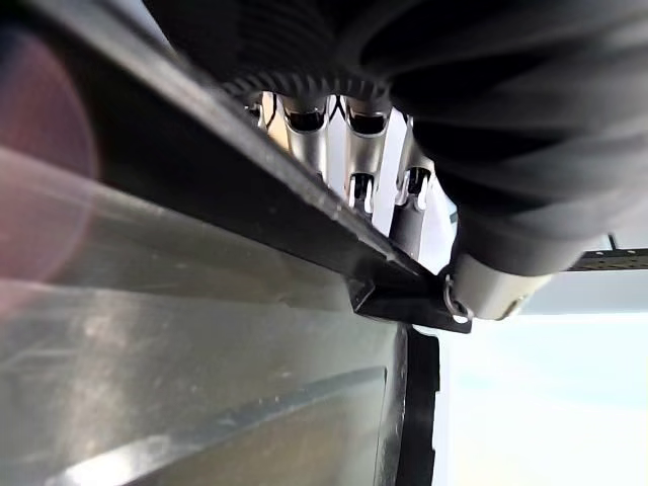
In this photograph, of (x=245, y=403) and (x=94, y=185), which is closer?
(x=94, y=185)

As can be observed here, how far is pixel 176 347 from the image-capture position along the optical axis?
0.220 feet

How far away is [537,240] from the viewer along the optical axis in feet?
0.236

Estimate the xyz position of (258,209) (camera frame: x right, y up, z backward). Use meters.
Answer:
(-0.015, 0.011, -0.065)

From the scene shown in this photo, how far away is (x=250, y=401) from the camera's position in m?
0.091

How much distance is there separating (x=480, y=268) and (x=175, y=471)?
9.2 cm

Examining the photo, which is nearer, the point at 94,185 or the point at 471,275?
the point at 94,185

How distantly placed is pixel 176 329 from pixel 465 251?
0.078 metres

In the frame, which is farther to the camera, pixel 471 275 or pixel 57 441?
pixel 471 275

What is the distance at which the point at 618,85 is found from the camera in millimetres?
46

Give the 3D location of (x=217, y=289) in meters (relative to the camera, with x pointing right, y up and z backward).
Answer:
(-0.027, -0.007, -0.074)

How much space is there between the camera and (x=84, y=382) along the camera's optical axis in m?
0.053

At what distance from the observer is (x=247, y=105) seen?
0.099 m

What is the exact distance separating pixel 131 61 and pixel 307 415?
11.7 centimetres

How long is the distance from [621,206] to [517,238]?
0.019 meters

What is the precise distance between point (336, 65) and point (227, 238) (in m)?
0.044

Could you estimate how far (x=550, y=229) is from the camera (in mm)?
68

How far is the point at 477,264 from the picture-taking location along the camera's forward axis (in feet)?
0.304

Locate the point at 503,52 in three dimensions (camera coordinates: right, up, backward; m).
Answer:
(0.025, 0.030, -0.046)

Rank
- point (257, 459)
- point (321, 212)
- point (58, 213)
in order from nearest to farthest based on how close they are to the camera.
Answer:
point (58, 213), point (321, 212), point (257, 459)

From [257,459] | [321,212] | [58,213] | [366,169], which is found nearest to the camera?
[58,213]

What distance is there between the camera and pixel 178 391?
0.069m

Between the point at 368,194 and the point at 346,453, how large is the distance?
0.128 metres
